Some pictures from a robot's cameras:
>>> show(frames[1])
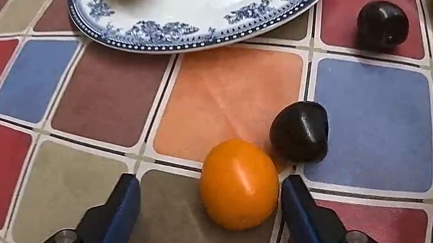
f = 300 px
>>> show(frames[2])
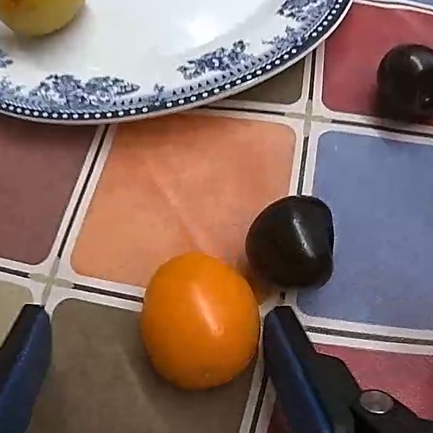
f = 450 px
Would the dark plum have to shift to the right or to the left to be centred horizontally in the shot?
left
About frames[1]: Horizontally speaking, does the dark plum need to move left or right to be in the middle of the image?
left
